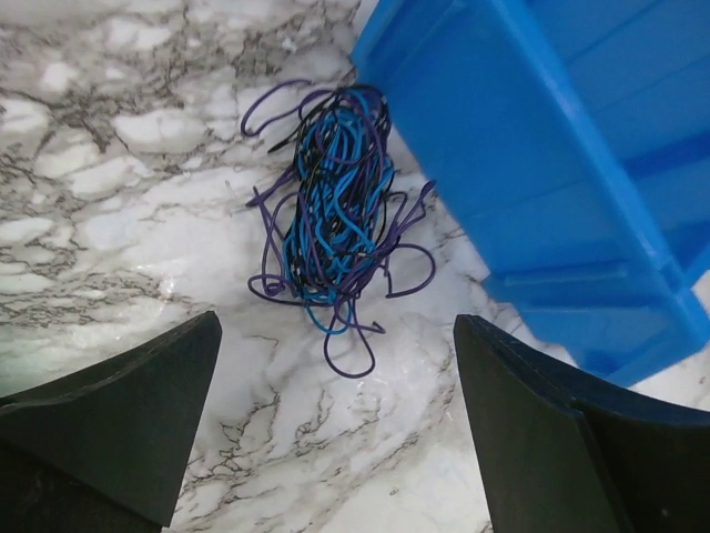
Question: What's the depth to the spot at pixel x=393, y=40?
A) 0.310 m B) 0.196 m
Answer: B) 0.196 m

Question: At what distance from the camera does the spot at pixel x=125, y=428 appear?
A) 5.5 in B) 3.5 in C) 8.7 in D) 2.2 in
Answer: B) 3.5 in

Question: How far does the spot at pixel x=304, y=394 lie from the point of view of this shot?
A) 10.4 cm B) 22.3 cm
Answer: B) 22.3 cm

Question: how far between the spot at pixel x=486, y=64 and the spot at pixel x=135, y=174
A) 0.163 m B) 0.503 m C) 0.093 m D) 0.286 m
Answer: A) 0.163 m

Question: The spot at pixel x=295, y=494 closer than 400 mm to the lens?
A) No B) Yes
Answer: B) Yes

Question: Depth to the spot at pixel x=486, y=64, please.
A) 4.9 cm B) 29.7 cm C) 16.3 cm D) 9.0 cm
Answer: C) 16.3 cm

